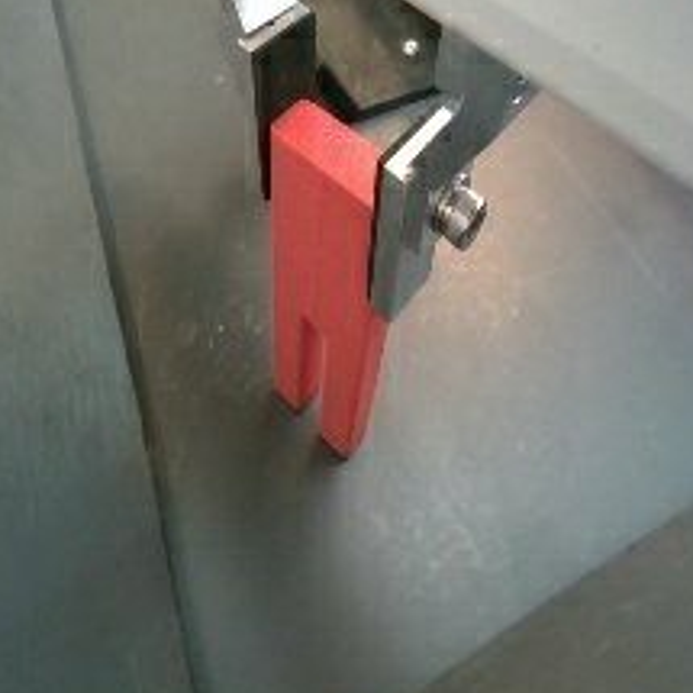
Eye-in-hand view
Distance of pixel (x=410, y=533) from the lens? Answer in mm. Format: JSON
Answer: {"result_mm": 198}
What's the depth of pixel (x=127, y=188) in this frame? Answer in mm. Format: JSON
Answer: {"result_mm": 254}
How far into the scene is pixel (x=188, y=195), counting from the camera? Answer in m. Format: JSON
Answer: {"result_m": 0.256}
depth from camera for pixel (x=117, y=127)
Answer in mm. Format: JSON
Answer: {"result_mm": 271}
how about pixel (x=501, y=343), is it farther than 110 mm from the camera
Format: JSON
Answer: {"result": true}
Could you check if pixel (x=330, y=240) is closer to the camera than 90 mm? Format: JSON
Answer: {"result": false}
